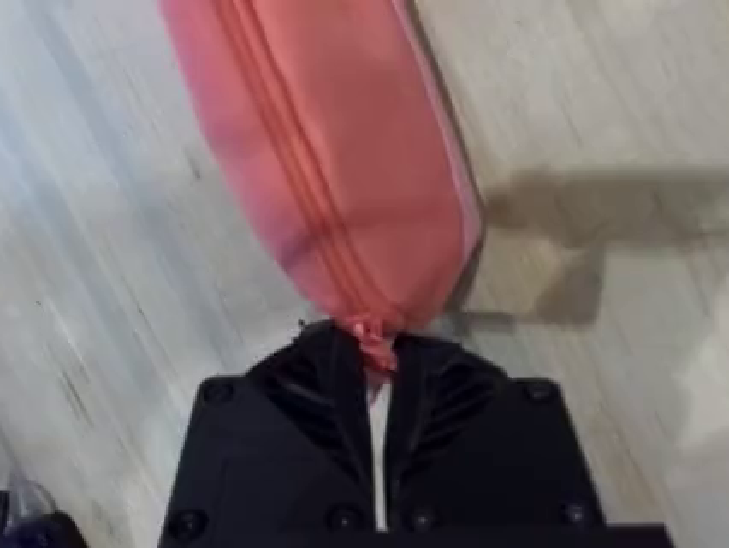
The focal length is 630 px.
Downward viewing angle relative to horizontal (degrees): 70
